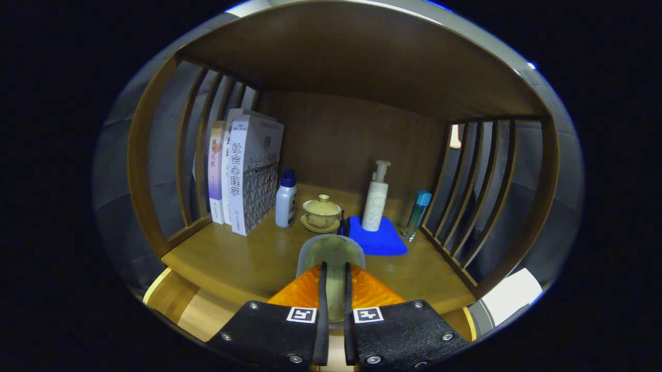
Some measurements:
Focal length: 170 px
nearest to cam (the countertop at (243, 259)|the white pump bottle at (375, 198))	countertop
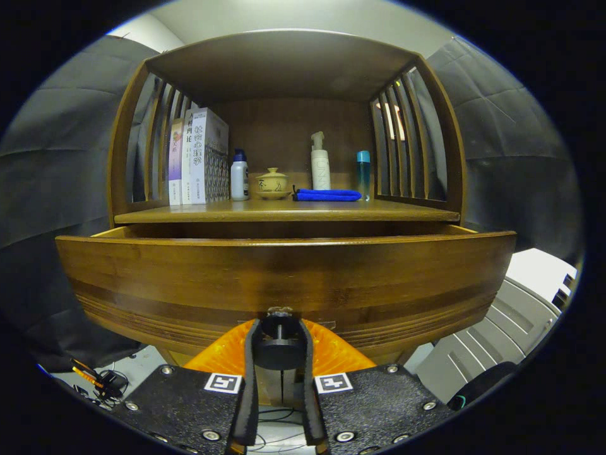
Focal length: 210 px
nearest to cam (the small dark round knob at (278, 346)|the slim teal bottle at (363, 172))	small dark round knob
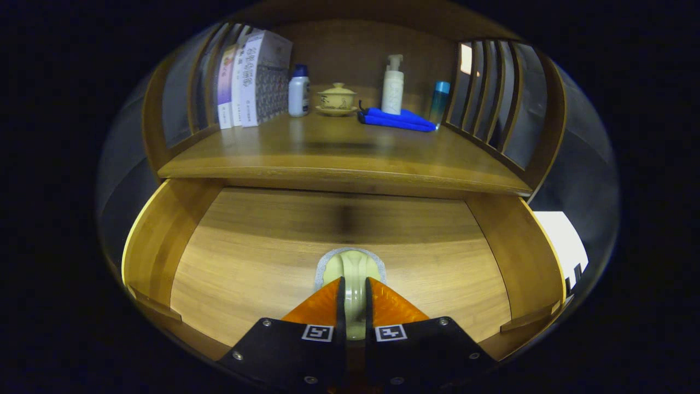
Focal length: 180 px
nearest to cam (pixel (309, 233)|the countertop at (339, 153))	countertop at (339, 153)
